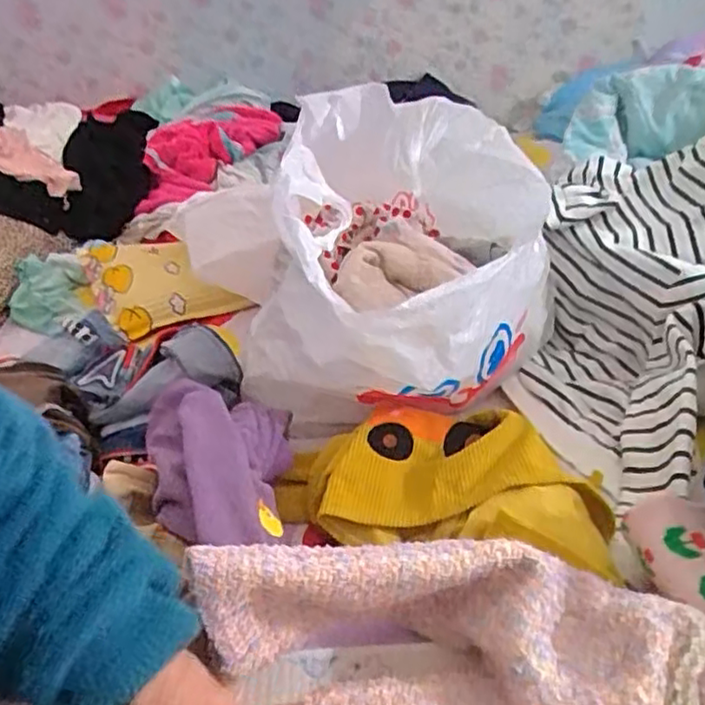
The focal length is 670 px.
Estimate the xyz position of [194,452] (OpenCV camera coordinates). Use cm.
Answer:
(-12.9, 8.2, 55.0)

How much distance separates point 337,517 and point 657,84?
701 millimetres

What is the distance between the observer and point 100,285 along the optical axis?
1.051 metres

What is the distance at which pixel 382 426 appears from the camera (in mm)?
629

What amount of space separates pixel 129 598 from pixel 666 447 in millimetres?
453

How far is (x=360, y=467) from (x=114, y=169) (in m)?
0.976

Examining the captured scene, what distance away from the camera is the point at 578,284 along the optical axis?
814mm

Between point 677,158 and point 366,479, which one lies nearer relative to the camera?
point 366,479

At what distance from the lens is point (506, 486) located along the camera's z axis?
1.755 ft

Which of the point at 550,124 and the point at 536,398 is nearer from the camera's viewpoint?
the point at 536,398

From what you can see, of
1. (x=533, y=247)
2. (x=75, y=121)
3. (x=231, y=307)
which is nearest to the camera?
(x=533, y=247)

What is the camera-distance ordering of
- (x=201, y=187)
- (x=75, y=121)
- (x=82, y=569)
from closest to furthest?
1. (x=82, y=569)
2. (x=201, y=187)
3. (x=75, y=121)

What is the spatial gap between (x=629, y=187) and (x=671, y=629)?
1.749 feet

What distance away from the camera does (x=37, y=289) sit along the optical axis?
3.476 ft

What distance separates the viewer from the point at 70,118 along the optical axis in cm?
146.0

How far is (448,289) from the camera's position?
0.523 meters

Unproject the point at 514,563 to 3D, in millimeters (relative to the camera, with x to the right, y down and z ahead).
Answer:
(108, 141, 450)

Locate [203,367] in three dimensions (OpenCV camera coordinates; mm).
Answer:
(-162, 17, 736)

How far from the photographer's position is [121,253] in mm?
1150

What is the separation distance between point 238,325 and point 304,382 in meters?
0.354

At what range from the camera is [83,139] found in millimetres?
1406

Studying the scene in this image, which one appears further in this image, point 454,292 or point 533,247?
point 533,247

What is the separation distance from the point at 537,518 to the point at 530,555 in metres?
0.078
